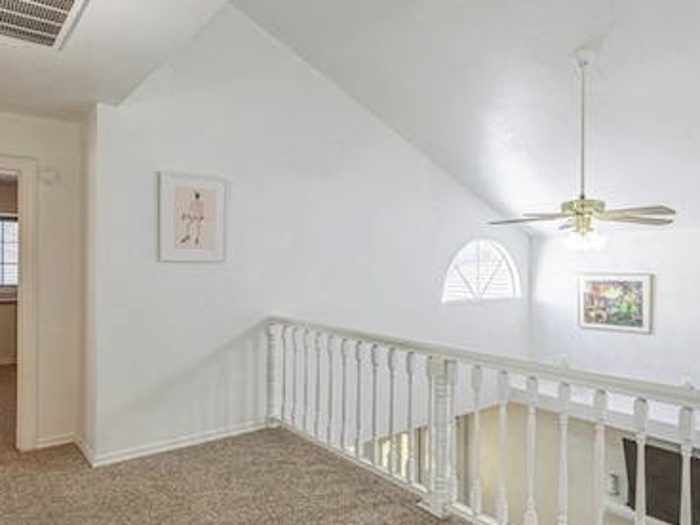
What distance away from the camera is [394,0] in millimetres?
3737

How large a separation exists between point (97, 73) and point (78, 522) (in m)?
2.38

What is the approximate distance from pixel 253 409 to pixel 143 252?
1.47m

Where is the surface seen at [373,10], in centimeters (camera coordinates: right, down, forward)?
(20, -182, 390)

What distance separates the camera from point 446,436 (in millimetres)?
2792

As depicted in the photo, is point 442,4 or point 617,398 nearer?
point 442,4

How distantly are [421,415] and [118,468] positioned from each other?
2809 millimetres

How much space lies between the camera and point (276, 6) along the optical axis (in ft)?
13.8

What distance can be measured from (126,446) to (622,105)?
14.3 ft

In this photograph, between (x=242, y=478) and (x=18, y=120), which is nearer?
(x=242, y=478)

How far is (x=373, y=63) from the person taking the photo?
4.47 metres

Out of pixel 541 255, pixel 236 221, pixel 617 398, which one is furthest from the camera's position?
pixel 541 255

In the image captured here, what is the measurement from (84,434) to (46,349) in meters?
0.67

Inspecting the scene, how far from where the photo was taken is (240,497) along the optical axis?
309 cm

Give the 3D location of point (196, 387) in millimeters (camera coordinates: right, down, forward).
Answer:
(-1095, 923, 4091)

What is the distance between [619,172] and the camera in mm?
4752

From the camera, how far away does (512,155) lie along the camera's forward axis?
5091 millimetres

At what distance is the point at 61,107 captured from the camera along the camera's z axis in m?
3.83

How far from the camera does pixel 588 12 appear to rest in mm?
3236

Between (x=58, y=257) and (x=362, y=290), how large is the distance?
2.41 metres

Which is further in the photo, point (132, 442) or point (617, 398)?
point (617, 398)

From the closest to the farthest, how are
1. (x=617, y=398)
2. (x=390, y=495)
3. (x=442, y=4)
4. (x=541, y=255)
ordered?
(x=390, y=495) < (x=442, y=4) < (x=617, y=398) < (x=541, y=255)

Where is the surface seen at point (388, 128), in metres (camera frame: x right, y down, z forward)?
(0.42, -1.32, 5.27)
